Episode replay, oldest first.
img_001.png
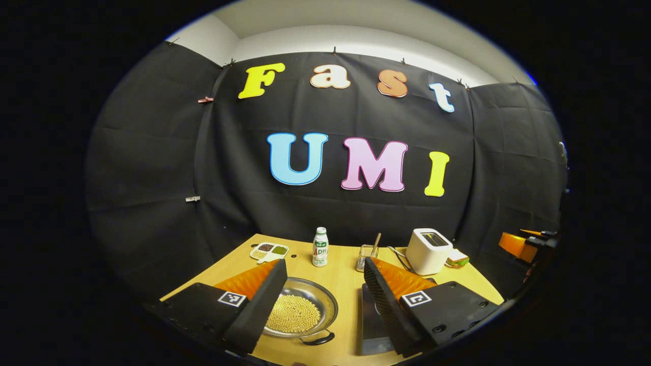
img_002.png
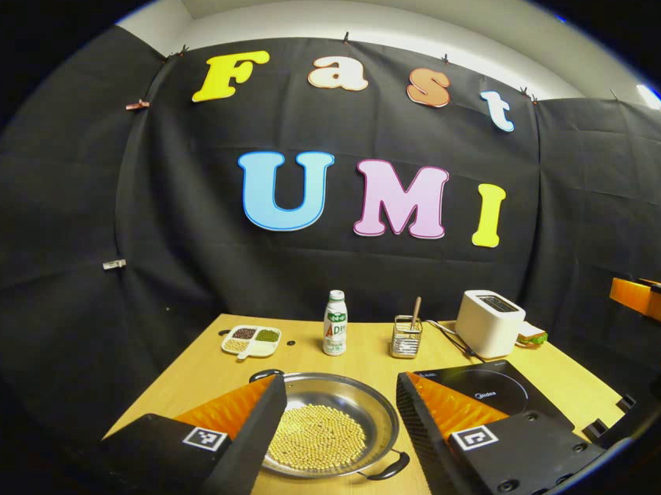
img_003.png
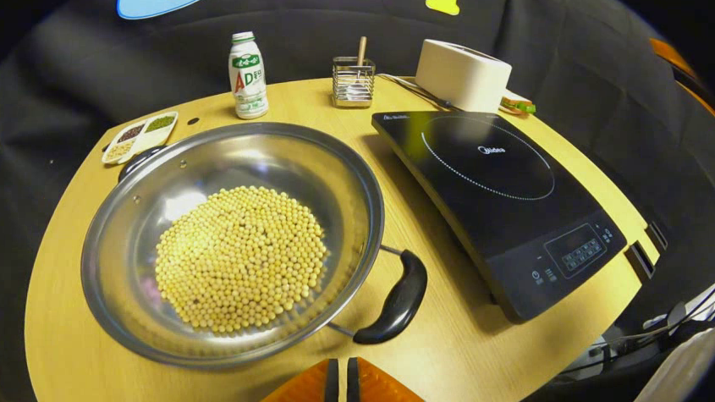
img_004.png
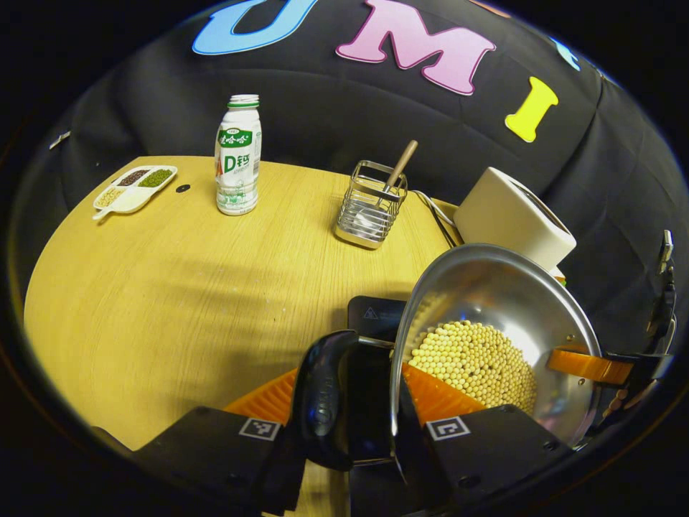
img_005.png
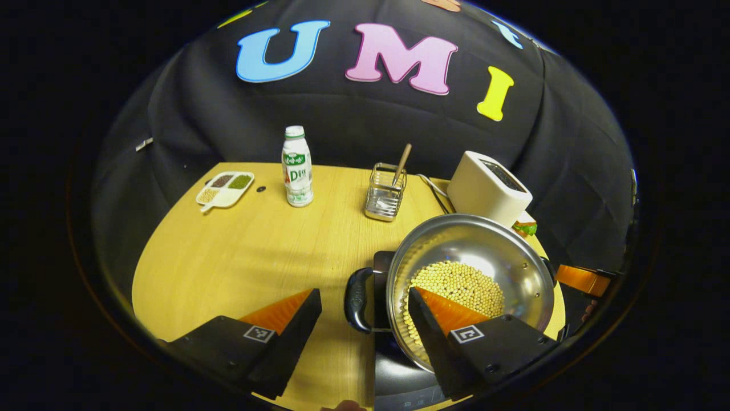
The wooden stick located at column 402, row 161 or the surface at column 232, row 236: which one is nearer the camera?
surface at column 232, row 236
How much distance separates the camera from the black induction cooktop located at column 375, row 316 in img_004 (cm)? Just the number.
18.9
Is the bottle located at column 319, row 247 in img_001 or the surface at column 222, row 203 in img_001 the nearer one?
bottle located at column 319, row 247 in img_001
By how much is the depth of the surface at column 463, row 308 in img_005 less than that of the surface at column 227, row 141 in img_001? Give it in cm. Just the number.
74.1
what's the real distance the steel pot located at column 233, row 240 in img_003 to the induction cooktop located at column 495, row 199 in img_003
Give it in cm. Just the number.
28.0
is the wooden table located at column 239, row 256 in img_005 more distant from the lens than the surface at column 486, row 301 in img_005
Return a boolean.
True
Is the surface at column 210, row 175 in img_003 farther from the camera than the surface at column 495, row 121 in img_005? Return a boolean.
False
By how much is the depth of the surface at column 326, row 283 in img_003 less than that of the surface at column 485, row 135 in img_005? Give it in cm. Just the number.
39.0
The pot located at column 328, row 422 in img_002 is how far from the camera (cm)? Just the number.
35.2
